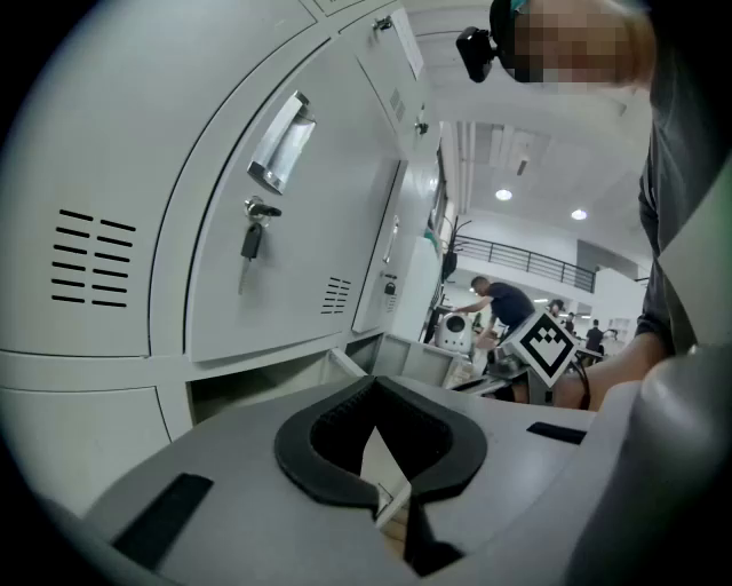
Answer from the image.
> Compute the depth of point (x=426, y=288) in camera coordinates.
About 80.5 cm
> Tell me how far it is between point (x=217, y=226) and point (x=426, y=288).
About 80.0 cm
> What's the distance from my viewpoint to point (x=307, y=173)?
About 16.2 cm
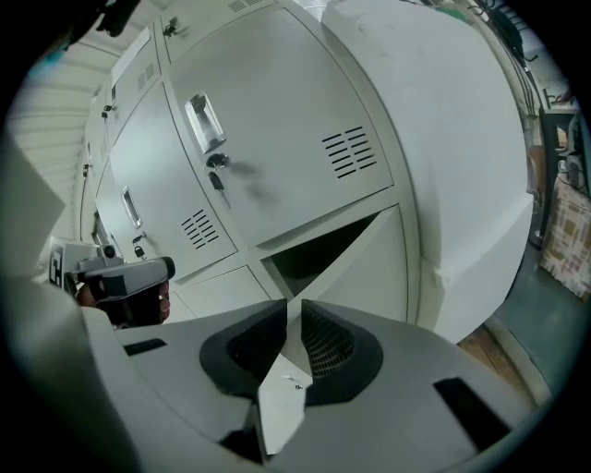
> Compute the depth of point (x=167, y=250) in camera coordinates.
About 25.2 cm
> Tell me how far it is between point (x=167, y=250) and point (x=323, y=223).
About 34.2 cm
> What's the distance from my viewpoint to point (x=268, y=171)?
About 18.4 cm
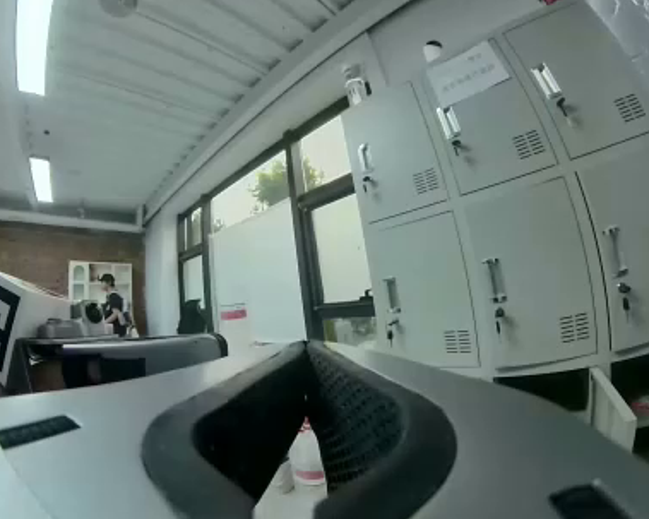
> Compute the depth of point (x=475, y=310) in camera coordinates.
About 62.2 cm
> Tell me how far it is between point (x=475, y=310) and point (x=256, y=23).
About 199.7 cm
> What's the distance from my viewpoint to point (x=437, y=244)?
About 68.3 cm
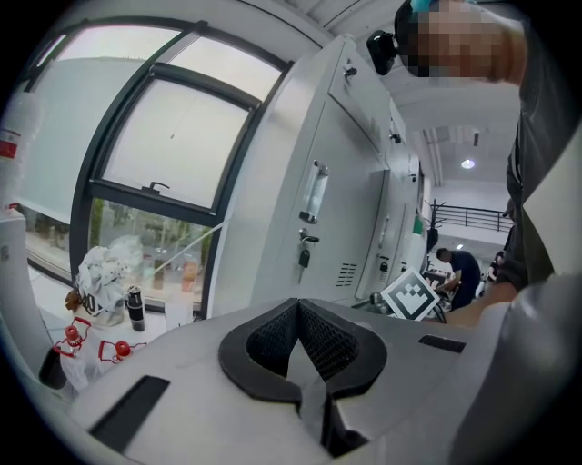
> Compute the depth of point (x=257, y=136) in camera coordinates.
About 77.0 cm
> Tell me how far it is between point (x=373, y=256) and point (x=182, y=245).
About 94.9 cm
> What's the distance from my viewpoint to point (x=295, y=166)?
About 20.6 cm
